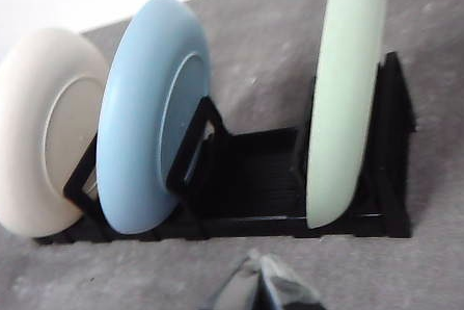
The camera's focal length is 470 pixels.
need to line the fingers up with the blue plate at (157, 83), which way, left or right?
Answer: left
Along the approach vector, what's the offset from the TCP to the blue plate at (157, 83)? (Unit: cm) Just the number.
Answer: 20.6
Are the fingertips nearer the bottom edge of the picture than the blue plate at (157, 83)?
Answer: yes
